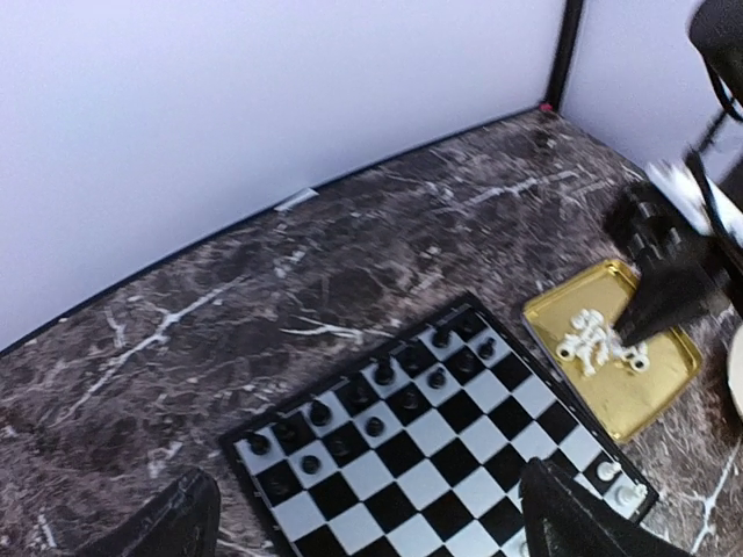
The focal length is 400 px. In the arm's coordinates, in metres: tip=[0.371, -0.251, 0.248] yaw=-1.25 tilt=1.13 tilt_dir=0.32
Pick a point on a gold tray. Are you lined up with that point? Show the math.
Gold tray: pixel (625, 399)
Where the gripper would land, going straight down: (372, 540)
Offset right in the image ≈ 0.253 m
Offset up in the image ≈ 0.099 m
Image right, in the arm's axes = (cos(yaw), sin(yaw)) = (cos(-1.25), sin(-1.25)) = (0.315, -0.949)
Image up, in the arm's axes = (-sin(yaw), cos(yaw)) = (0.949, 0.315)
Move = offset right × image right + offset up × image up = 0.253 × (0.315, -0.949) + 0.099 × (0.949, 0.315) = (0.174, -0.209) m
Goal = tip + move = (0.371, -0.251) + (0.174, -0.209) = (0.545, -0.460) m
Distance to move = √(0.174² + (-0.209)²) = 0.272 m
Lined up (within 0.02 m)? 0.272 ≥ 0.02, so no
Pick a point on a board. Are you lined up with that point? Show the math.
Board: pixel (398, 457)
Where the gripper would land, going straight down: (372, 540)
Offset right in the image ≈ 0.022 m
Offset up in the image ≈ 0.066 m
Image right, in the arm's axes = (cos(yaw), sin(yaw)) = (cos(-1.25), sin(-1.25)) = (0.315, -0.949)
Image up, in the arm's axes = (-sin(yaw), cos(yaw)) = (0.949, 0.315)
Move = offset right × image right + offset up × image up = 0.022 × (0.315, -0.949) + 0.066 × (0.949, 0.315) = (0.070, 0.000) m
Goal = tip + move = (0.371, -0.251) + (0.070, 0.000) = (0.441, -0.251) m
Distance to move = √(0.070² + 0.000²) = 0.070 m
Lined up (within 0.02 m)? 0.070 ≥ 0.02, so no
